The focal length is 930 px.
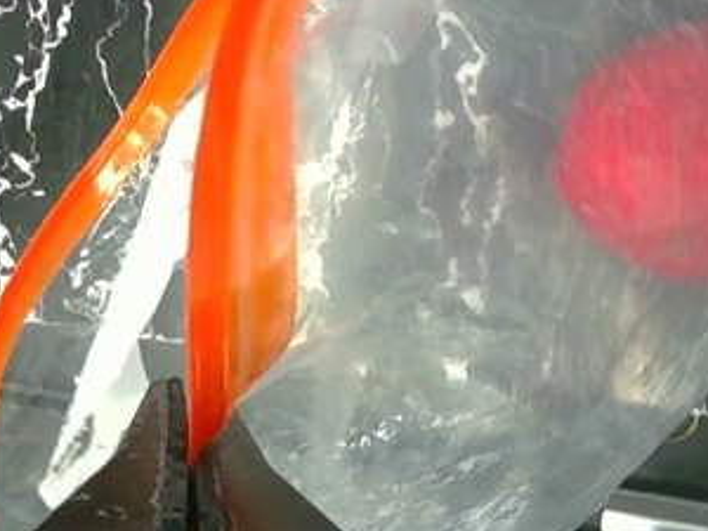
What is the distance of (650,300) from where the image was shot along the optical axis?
0.337 meters

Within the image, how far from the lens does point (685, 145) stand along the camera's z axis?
0.317 m

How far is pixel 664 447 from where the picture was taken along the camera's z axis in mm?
366

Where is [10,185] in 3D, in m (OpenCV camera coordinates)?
(-0.164, -0.039, 0.424)

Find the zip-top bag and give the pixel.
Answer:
(477, 374)

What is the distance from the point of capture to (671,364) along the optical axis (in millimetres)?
347

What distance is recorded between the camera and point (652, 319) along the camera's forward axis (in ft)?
1.114

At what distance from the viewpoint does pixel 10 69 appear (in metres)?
0.410

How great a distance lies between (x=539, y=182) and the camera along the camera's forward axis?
326 mm

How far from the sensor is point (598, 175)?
0.324m
